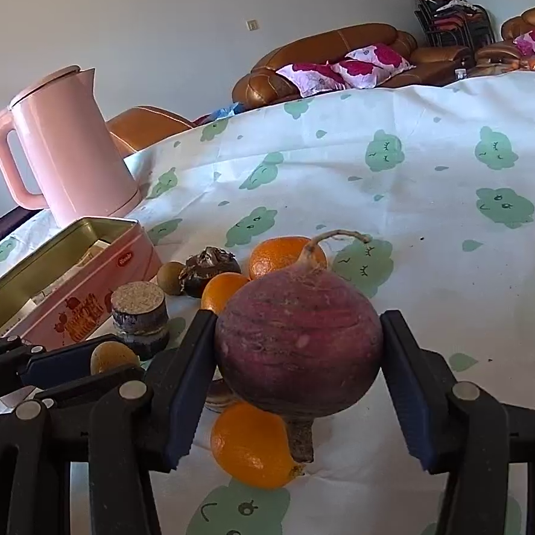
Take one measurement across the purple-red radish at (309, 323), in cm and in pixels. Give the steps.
True size ≈ 4.4 cm
Edge pixels: (266, 274), (368, 389)
Size in pixels = √((368 − 266)² + (389 − 274)²) = 154 px
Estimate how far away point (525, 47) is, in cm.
252.5
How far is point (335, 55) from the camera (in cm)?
288.4
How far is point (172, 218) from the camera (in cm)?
40.9
